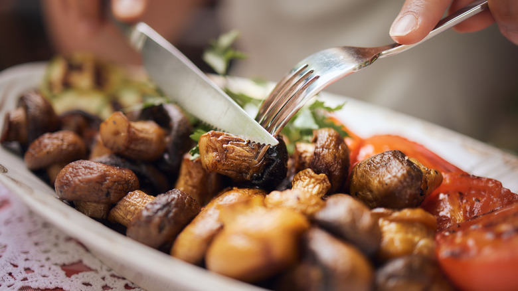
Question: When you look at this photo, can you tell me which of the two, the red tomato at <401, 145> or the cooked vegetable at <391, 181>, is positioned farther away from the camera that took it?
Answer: red tomato

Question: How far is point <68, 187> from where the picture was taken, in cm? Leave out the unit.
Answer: 18.0

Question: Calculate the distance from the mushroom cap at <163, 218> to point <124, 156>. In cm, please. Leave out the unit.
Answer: 5.9

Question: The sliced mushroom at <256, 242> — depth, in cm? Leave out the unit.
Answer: 14.0

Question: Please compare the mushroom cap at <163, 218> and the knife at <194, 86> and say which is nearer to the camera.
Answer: mushroom cap

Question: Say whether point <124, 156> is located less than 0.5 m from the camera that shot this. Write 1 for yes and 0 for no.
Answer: 1

